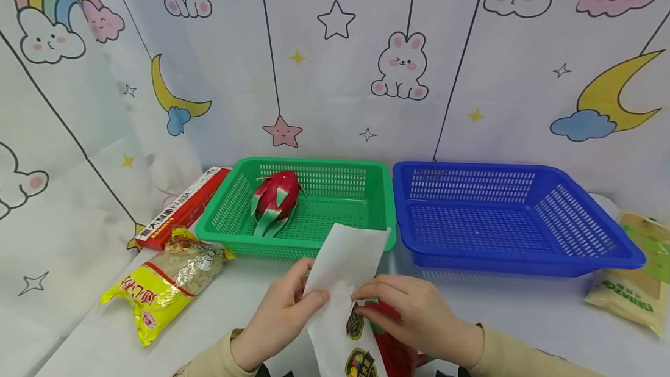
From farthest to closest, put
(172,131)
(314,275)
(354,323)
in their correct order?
(172,131), (354,323), (314,275)

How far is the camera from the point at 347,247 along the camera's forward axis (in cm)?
31.4

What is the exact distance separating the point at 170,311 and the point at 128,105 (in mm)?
427

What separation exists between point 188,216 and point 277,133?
0.301 m

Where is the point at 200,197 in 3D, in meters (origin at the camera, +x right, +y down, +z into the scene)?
(-0.318, 0.023, 0.660)

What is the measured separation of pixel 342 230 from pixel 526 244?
47.4 cm

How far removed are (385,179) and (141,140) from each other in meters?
0.512

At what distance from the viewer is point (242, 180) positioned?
643mm

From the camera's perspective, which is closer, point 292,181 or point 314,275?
point 314,275

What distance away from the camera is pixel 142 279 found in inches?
18.34

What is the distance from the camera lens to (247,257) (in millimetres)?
562

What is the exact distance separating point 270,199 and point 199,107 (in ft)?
1.108

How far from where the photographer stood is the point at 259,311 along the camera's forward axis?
11.56 inches

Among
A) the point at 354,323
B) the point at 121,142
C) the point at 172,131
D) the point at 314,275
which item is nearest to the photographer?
the point at 314,275

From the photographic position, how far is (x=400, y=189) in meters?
0.573

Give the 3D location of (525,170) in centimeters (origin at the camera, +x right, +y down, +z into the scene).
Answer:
(40.6, -4.5, 63.6)

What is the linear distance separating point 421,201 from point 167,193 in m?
0.603

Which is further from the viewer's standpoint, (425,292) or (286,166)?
(286,166)

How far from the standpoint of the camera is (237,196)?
0.619m

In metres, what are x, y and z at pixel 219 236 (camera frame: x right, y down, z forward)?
(-0.212, 0.098, 0.520)

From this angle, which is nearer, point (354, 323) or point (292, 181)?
point (354, 323)

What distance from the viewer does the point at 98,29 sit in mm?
460

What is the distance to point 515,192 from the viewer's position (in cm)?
66.1
